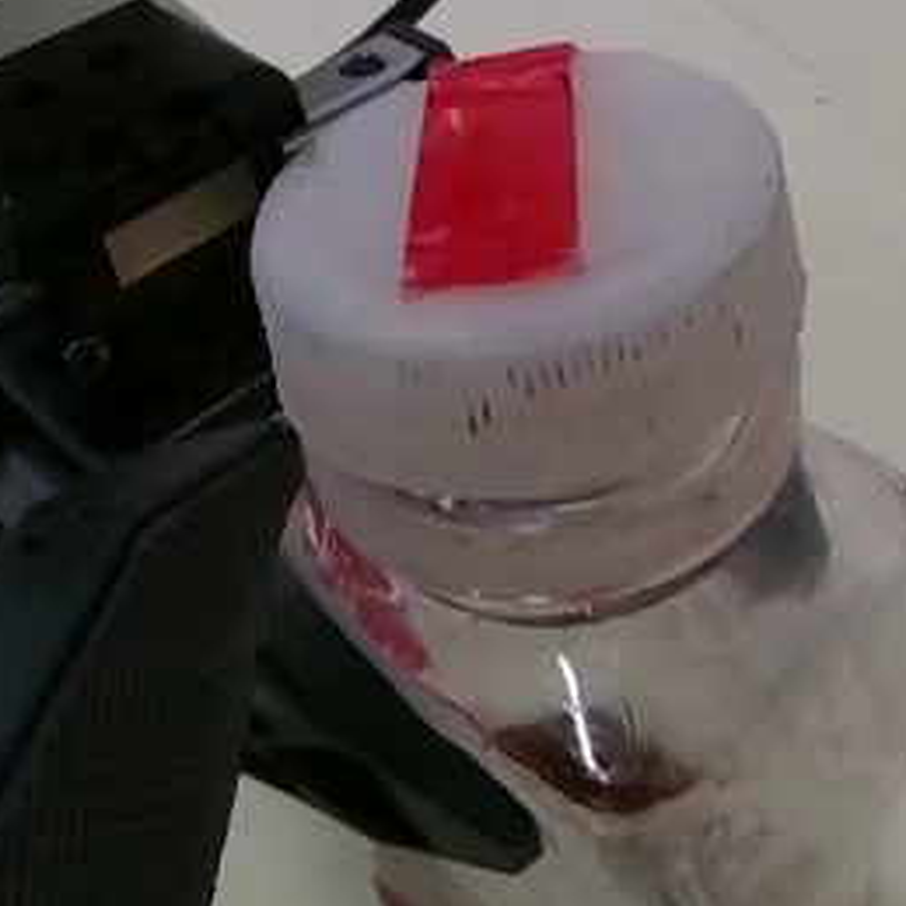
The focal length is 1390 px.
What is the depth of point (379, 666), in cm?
12.5
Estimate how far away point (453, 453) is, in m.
0.093
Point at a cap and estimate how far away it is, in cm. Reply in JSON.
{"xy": [589, 383], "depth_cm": 9.0}
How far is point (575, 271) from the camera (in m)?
0.090
